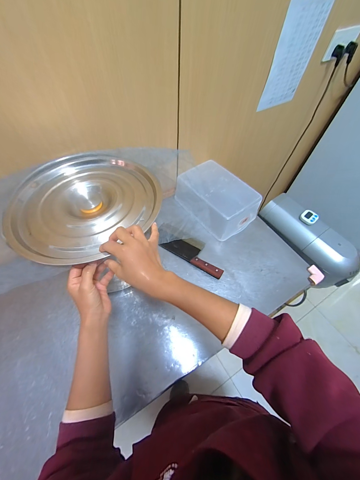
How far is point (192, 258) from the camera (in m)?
0.697
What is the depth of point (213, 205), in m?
0.727
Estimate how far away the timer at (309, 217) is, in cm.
85.3
